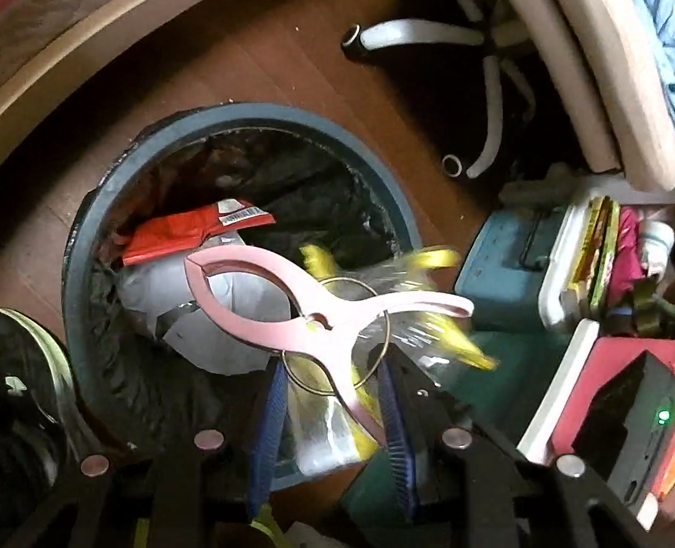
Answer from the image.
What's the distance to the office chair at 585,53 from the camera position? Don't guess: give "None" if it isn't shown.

about 0.342 metres

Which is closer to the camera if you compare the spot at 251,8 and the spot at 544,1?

the spot at 544,1

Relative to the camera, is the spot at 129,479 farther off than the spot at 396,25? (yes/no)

no

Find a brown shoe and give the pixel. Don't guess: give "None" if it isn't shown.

None

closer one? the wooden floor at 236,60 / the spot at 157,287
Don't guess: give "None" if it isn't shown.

the spot at 157,287

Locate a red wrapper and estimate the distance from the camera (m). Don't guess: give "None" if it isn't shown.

186,234, 0.316 metres

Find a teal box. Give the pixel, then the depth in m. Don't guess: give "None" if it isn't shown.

504,265, 0.737 metres

